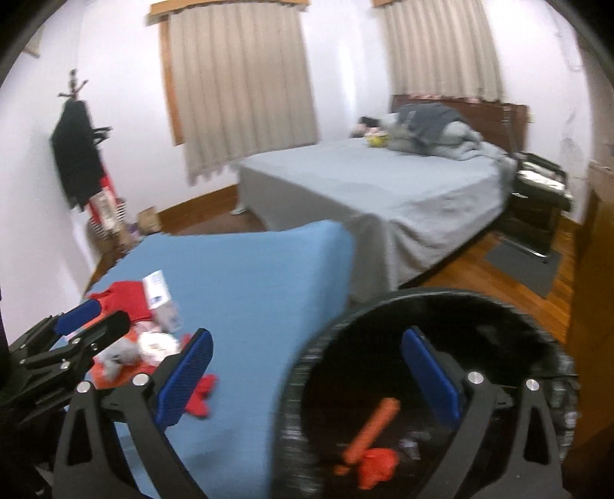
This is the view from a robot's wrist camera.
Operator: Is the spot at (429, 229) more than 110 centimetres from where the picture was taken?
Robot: No
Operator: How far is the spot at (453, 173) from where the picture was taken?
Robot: 98 centimetres
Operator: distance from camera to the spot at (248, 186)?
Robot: 184 centimetres
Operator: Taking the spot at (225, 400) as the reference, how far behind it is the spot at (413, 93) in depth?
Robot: 181 centimetres
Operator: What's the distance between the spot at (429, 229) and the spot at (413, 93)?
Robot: 233 centimetres
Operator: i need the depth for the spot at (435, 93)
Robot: 179 centimetres
